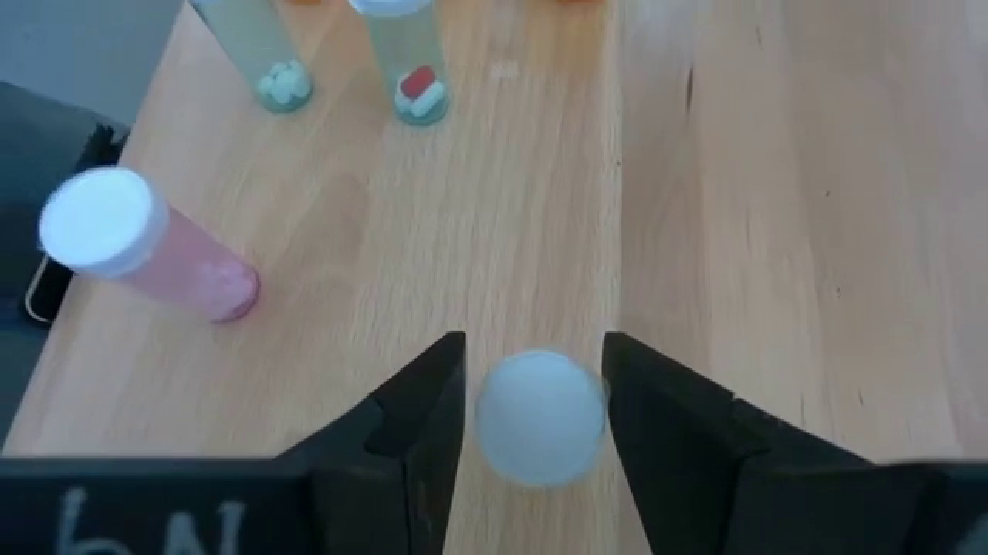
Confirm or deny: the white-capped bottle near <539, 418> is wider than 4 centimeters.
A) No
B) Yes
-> A
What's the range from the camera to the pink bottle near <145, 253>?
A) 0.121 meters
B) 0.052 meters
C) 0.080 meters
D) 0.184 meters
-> A
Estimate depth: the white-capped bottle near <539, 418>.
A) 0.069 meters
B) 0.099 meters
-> B
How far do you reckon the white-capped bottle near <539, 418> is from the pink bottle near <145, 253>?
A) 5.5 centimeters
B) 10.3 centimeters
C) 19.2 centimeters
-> B
